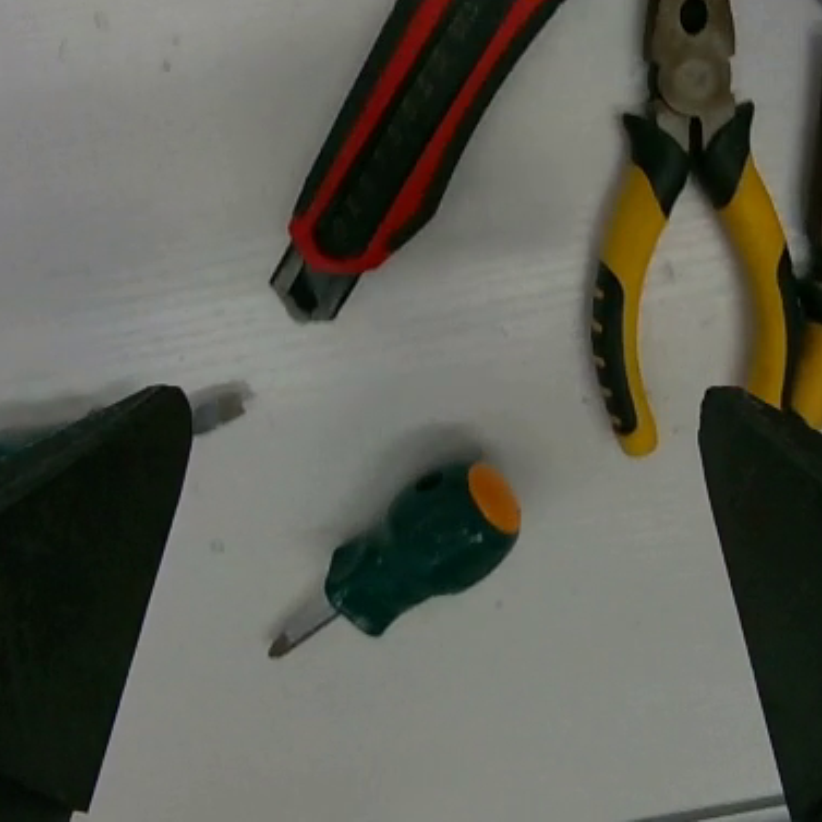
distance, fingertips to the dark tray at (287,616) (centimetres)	not in view
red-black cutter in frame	true
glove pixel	not in this picture
